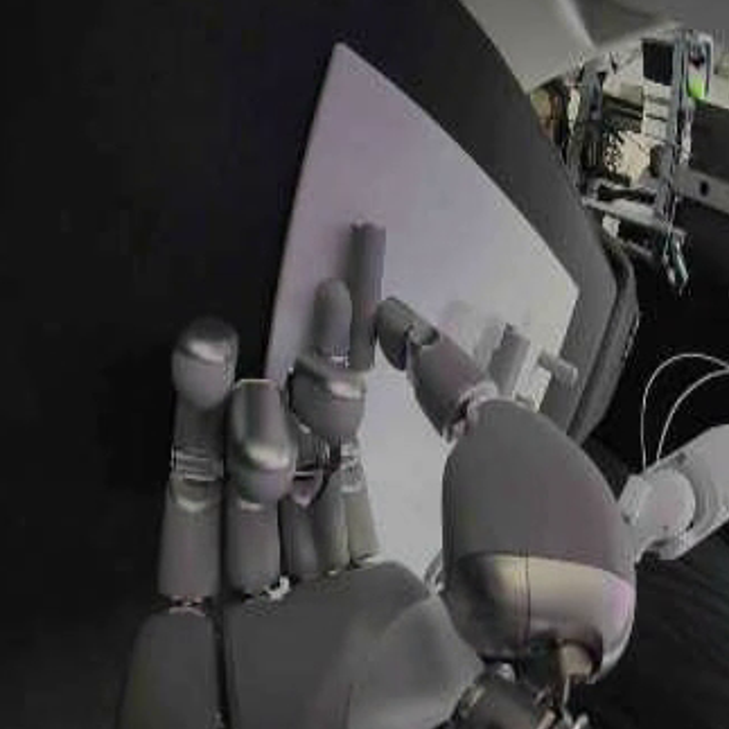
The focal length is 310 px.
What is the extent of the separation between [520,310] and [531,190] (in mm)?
85

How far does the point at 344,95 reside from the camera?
0.105 meters

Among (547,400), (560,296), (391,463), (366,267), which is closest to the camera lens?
(366,267)

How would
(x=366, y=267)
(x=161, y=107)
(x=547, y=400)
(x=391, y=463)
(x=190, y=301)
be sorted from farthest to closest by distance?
1. (x=547, y=400)
2. (x=391, y=463)
3. (x=366, y=267)
4. (x=190, y=301)
5. (x=161, y=107)

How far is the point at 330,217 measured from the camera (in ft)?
0.393

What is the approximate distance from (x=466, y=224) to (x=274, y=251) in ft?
0.381

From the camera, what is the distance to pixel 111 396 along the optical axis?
0.093 metres

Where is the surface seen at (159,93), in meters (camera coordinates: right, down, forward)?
(-0.068, -0.072, 0.073)

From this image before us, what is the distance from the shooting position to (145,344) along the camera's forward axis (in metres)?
0.097

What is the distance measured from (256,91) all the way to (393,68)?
0.064m

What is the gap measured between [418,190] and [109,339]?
14.4 cm

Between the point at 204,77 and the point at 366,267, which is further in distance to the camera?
the point at 366,267

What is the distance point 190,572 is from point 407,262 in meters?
0.141

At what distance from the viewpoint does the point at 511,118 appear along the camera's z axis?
171 mm

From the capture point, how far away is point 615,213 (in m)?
0.786

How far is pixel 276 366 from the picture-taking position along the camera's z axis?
0.126 meters

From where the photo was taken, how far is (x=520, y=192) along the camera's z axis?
202mm

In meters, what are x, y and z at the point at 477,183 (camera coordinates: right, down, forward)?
(0.068, -0.089, 0.166)

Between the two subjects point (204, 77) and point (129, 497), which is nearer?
point (204, 77)

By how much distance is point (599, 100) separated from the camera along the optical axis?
730 mm

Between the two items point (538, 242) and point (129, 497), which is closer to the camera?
point (129, 497)

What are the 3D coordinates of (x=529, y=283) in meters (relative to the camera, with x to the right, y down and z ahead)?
(0.148, -0.061, 0.246)

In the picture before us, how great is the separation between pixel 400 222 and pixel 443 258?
39 mm
